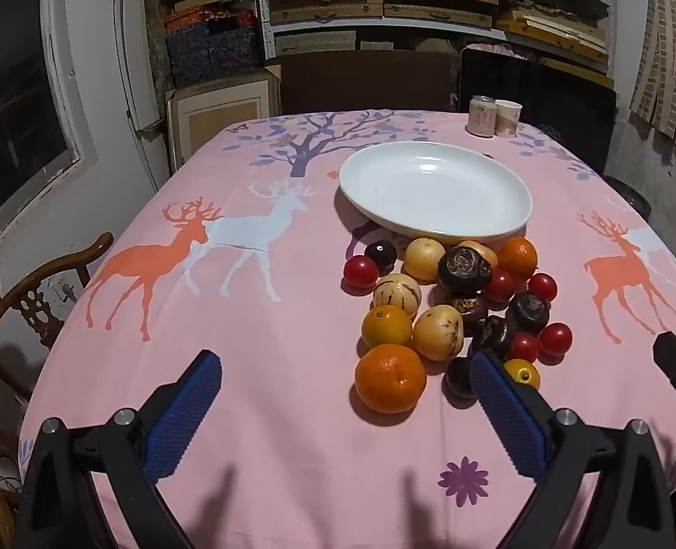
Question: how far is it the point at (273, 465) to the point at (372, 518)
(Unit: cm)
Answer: They're about 7.3 cm apart.

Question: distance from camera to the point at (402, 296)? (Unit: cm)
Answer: 23.8 cm, roughly.

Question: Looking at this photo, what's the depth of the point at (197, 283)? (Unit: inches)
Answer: About 11.5 in.

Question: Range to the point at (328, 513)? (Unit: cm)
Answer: The camera is 14.4 cm from the point at (328, 513).

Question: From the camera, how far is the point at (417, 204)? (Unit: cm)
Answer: I'd say 37.2 cm.

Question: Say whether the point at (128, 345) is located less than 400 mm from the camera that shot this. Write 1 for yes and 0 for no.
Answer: 1

